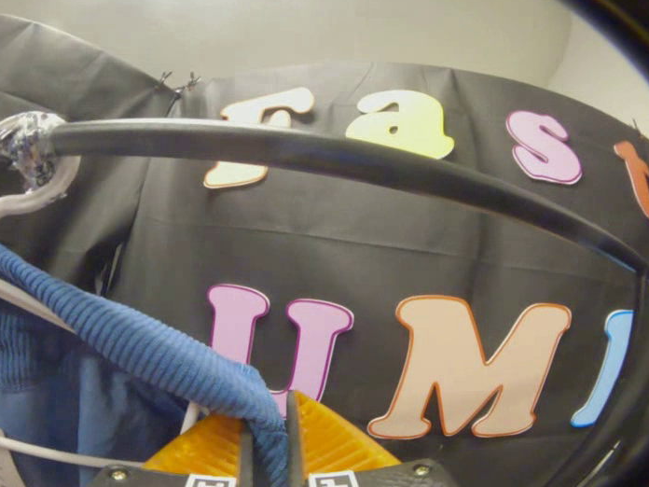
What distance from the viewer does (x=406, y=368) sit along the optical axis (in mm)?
446

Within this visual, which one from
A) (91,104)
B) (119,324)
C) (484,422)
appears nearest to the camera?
(119,324)

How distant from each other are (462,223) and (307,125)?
449 millimetres

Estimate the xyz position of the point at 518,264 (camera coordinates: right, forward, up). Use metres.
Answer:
(0.369, 0.465, -0.032)

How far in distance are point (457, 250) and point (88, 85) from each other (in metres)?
1.099

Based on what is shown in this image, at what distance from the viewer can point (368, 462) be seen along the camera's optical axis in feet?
0.236

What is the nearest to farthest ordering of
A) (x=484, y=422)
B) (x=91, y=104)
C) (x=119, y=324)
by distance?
(x=119, y=324) → (x=484, y=422) → (x=91, y=104)

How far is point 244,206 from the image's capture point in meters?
0.626

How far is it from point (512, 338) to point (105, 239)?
3.070 ft

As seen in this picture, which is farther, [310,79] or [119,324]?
[310,79]

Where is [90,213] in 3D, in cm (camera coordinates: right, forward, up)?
(-58.4, 57.5, 10.6)

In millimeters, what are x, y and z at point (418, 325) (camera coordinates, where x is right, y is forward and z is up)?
(160, 454, -147)

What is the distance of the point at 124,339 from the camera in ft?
0.285

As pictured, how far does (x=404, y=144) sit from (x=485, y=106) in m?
0.286

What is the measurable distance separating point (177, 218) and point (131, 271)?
20.9 centimetres

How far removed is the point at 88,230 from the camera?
22.17 inches

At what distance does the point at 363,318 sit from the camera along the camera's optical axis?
0.495m

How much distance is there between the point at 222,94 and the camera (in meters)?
0.843

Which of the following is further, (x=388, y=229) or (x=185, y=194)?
(x=185, y=194)

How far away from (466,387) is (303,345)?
0.315 metres

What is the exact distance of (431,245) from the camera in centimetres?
51.3

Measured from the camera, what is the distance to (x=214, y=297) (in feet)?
1.859

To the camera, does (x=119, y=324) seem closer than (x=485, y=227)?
Yes
